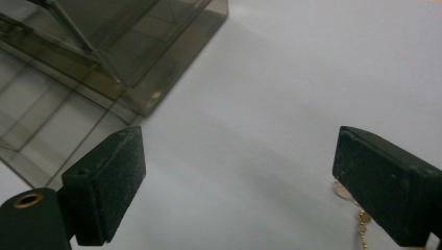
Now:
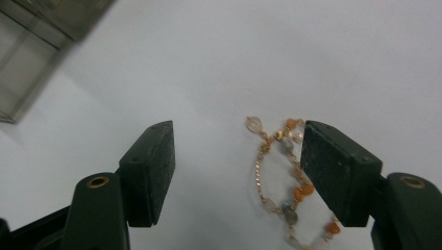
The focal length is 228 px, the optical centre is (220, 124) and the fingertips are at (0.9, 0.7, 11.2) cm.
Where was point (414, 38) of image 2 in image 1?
out of view
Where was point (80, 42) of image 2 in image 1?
[148, 117]
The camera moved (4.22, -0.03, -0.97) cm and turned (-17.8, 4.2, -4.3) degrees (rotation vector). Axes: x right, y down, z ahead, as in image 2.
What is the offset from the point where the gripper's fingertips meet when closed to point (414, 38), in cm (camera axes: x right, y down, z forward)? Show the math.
Same point in image 1: out of view, so can't triangulate
Depth ≈ 17.6 cm
Right of the camera ≈ 15.1 cm
Down from the camera ≈ -6.8 cm
Offset = (right, down, depth) - fingertips = (15.1, -6.8, 17.6) - (0.9, 0.7, 11.2) = (14.2, -7.5, 6.4) cm
If I closed now, would that point be between the fingertips? no
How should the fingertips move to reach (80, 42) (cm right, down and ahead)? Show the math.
Same point in image 1: (148, 117)
Lens distortion: small
Corrected for the turn = (148, 117) rotated by (17.8, -4.2, 4.3) degrees = (127, 35)
Shift in x = 127 - 80 = 47 px
Pixels from centre = 127 - 220 = -93 px
Depth = (focal length · move right - pixels from centre · move ahead) / shift = (228 · 4.22 - (-93) · (-0.97)) / 47 = (962.16 - 90.21) / 47 = 871.95 / 47 = 18.6 cm
Right of the camera ≈ -11.6 cm
Down from the camera ≈ -6.8 cm
Offset = (right, down, depth) - fingertips = (-11.6, -6.8, 18.6) - (0.9, 0.7, 11.2) = (-12.5, -7.5, 7.4) cm
If I closed now, would that point be between the fingertips? no
